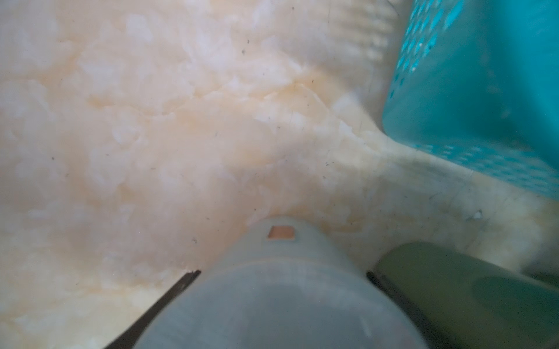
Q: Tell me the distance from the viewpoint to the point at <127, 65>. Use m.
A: 0.12 m
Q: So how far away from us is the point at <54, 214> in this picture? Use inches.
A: 5 in
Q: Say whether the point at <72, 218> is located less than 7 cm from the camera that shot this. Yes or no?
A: no
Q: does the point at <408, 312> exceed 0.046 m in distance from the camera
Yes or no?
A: yes
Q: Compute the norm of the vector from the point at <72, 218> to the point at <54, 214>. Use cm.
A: 1 cm
